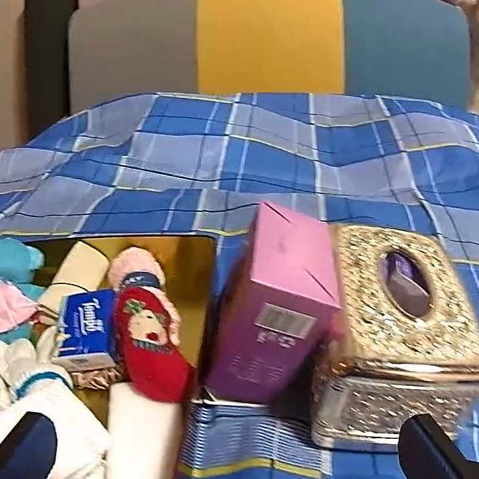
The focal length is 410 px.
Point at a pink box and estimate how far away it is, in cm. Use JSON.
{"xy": [280, 306], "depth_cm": 25.3}
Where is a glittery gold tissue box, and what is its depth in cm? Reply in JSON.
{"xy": [388, 364], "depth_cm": 23.3}
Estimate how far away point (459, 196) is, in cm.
61.1
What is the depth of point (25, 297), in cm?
39.7
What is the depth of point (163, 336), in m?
0.317
